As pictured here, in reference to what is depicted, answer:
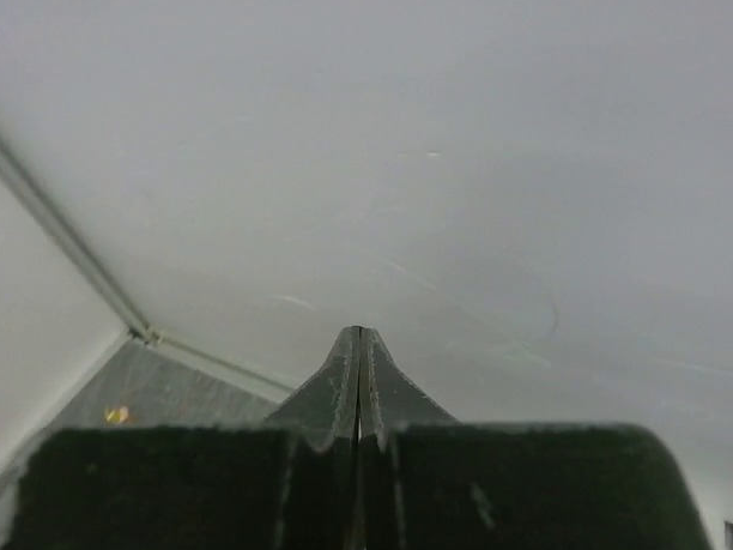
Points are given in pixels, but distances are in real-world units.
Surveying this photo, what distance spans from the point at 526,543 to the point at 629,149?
0.247 metres

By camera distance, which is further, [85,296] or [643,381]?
[85,296]

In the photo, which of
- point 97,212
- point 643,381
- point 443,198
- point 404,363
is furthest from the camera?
point 97,212

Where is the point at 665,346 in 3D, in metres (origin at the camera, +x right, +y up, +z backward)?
(0.200, -0.048, -0.311)

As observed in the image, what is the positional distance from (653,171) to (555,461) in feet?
0.812

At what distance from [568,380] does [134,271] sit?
1.770ft

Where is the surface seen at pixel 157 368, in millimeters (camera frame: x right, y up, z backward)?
(-303, -135, -675)

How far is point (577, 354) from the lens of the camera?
35.4 cm

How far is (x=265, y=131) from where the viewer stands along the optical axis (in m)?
0.330

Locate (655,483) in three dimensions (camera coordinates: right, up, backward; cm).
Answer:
(2.0, -1.4, -3.1)

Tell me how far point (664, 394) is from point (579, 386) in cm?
6.0

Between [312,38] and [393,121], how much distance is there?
65 millimetres

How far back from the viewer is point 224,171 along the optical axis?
38.4cm

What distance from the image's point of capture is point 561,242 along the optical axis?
28.8 centimetres

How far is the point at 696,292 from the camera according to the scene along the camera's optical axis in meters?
0.271

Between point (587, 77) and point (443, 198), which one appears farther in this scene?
point (443, 198)

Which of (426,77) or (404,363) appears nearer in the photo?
(426,77)

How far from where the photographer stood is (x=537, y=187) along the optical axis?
0.267 meters

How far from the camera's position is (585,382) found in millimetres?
374

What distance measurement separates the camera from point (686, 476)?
40.8 centimetres

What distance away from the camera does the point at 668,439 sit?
38.2cm

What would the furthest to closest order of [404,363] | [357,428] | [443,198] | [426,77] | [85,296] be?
1. [85,296]
2. [404,363]
3. [443,198]
4. [426,77]
5. [357,428]

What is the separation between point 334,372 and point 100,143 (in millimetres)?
435
